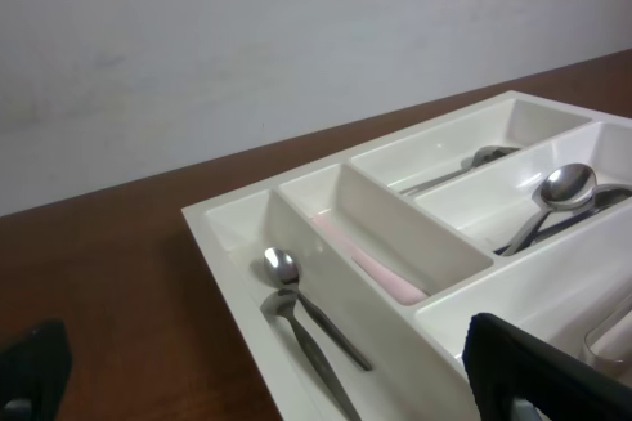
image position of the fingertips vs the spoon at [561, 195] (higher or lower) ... lower
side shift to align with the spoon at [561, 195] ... right by 26.6 centimeters
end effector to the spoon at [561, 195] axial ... 26.7 centimeters
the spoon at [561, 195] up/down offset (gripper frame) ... down by 9.8 centimeters
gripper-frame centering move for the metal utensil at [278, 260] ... right by 0.7 centimeters; down by 14.3 centimeters
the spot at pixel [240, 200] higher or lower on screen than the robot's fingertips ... higher
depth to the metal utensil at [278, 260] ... 36.4 centimeters
